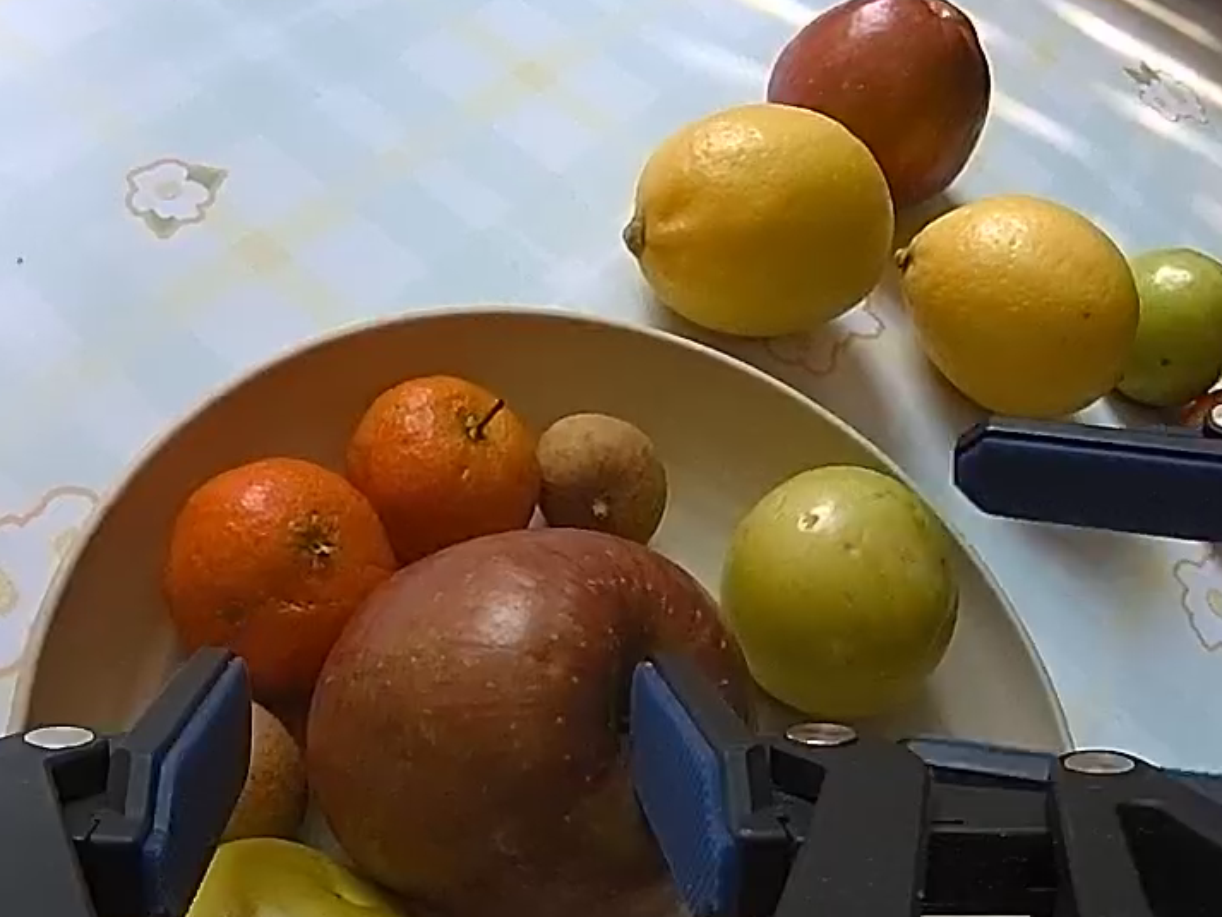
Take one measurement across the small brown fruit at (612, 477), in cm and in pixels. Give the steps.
True size ≈ 2.6 cm
Endpoints: (536, 465), (668, 486)
Size in pixels = √((668 - 536)² + (486 - 465)²) = 134 px
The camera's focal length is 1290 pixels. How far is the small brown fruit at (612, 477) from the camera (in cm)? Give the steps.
Depth = focal length × true size / size in pixels = 1290 × 2.6 / 134 = 25.0 cm
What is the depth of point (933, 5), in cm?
33.0
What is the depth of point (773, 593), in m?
0.23
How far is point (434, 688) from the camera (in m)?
0.15
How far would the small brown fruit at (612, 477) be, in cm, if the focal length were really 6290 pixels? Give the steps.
Depth = focal length × true size / size in pixels = 6290 × 2.6 / 134 = 122.0 cm
